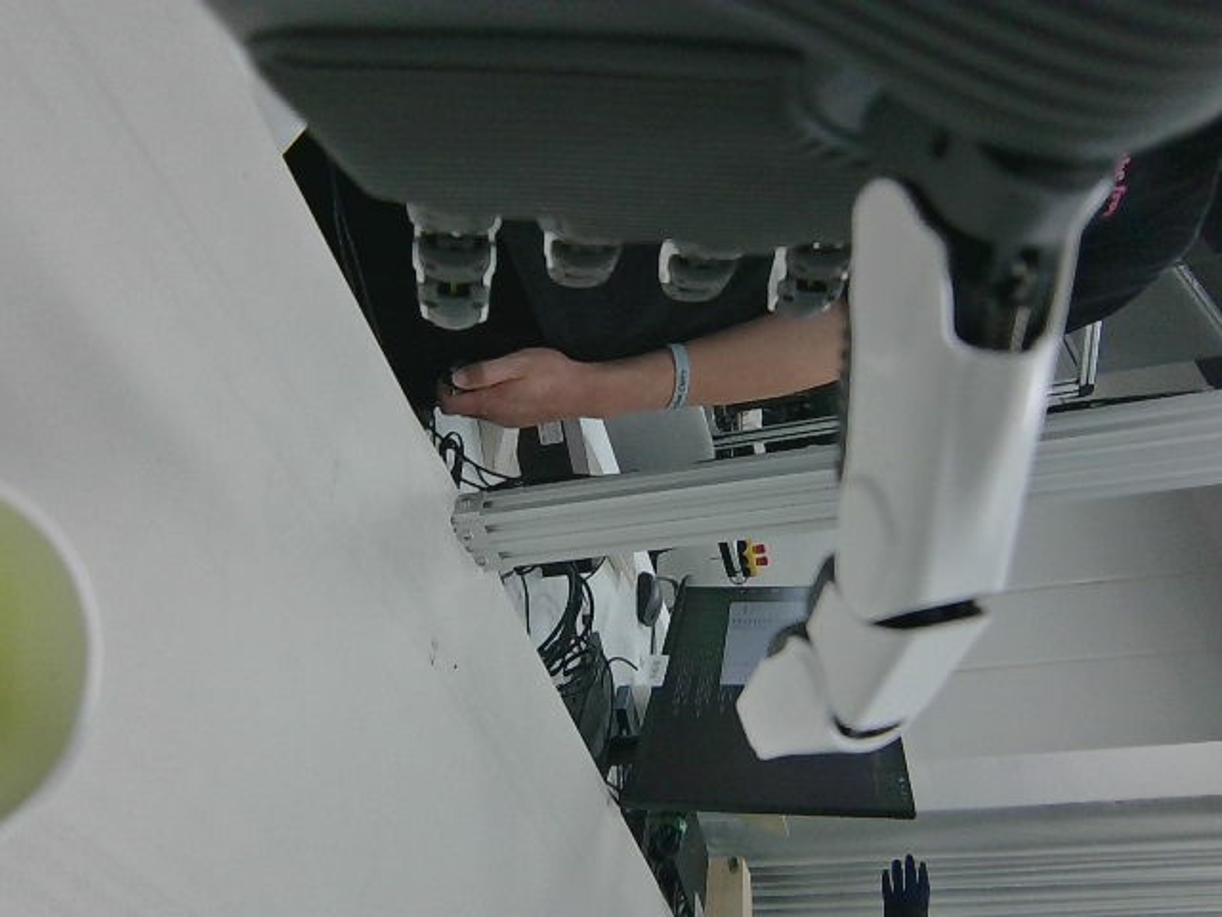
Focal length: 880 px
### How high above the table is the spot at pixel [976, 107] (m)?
0.317

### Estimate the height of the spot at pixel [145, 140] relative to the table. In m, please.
0.000

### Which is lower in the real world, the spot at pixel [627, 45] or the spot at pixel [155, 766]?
spot at pixel [155, 766]

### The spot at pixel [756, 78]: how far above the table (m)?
0.302

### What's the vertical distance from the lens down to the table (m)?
0.304

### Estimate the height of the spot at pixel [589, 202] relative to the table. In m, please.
0.284

